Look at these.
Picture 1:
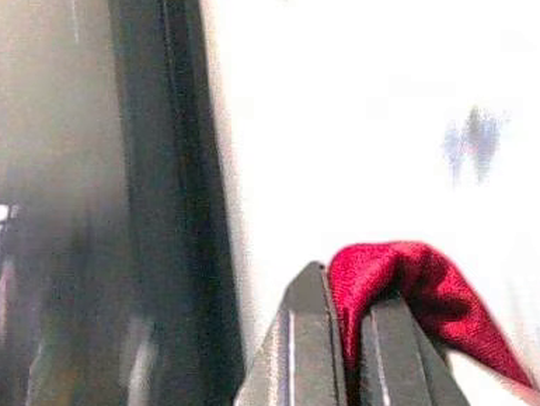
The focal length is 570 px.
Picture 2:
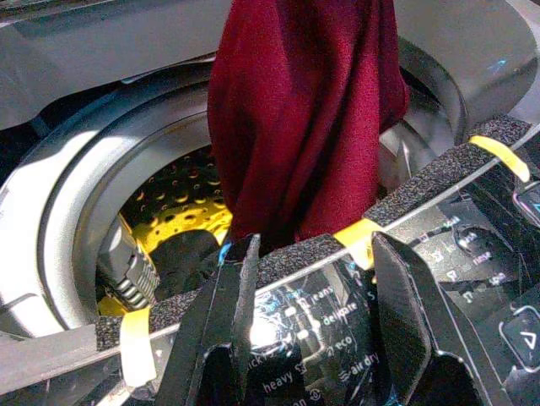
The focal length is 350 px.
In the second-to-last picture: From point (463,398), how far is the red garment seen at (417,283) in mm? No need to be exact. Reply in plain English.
Somewhere around 23 mm.
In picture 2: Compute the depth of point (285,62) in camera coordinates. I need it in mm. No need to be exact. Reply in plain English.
Around 160 mm.
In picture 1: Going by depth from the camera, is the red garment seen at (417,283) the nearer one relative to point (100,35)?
Yes.
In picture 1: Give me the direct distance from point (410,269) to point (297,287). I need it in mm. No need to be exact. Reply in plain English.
They're about 18 mm apart.
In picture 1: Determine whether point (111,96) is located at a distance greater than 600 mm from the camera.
Yes.
